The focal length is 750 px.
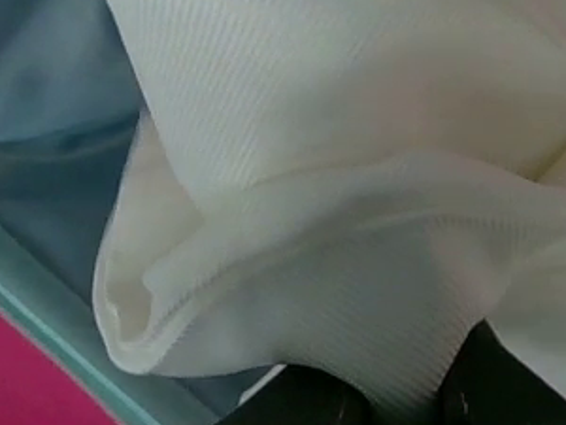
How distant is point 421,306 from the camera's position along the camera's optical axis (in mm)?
96

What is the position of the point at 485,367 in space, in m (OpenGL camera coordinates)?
(0.026, -0.020, -0.094)

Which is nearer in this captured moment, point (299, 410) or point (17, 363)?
point (299, 410)

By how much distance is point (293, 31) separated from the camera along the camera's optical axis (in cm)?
11.8

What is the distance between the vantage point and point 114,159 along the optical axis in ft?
1.078

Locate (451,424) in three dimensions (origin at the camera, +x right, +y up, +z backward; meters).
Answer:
(0.019, -0.024, -0.083)

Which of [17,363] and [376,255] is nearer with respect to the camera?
[376,255]

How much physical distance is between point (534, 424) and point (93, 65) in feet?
0.866

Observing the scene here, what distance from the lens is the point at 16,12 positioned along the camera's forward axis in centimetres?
28.7

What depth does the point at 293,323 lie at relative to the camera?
0.099 metres

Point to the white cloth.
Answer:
(446, 104)

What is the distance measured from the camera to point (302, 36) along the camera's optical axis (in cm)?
11.8

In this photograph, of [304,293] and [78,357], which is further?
[78,357]

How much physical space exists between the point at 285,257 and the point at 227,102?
34 millimetres

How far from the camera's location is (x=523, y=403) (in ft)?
0.267

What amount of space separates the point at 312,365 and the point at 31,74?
0.237m

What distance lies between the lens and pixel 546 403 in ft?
0.267
